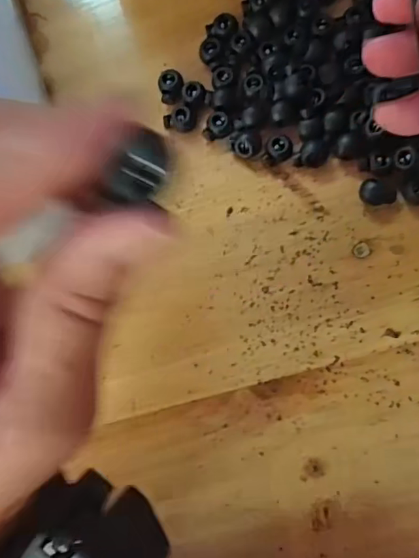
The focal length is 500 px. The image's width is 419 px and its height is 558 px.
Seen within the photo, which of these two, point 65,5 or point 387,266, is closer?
point 387,266

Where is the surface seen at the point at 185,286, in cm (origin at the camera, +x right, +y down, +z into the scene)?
(-1.4, 0.4, 29.4)

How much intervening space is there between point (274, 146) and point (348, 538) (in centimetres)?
21.8

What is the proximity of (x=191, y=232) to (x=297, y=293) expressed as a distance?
0.07 meters

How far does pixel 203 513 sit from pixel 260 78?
9.83 inches

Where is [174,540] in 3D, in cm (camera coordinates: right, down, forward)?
(-1.9, 14.3, 27.3)

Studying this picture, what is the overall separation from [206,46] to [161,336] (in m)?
0.18

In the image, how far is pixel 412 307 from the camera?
27.5cm

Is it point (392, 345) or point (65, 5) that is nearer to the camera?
point (392, 345)

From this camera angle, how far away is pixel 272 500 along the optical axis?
273 mm

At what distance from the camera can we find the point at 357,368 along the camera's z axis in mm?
275

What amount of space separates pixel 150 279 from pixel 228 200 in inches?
2.60

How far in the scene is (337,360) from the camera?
0.909 ft

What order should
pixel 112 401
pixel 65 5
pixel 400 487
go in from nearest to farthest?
pixel 400 487 < pixel 112 401 < pixel 65 5

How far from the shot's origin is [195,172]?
30.4 centimetres

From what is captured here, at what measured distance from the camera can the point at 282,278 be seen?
0.29 metres

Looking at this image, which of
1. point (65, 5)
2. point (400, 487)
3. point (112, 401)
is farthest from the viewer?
point (65, 5)

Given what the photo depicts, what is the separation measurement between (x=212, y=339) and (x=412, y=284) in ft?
0.38

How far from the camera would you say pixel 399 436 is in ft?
0.88

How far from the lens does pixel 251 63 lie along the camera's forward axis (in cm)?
29.7

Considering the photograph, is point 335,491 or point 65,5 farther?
point 65,5

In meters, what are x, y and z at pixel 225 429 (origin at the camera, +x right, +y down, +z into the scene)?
(0.009, 0.085, 0.281)

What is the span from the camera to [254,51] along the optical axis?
297 millimetres
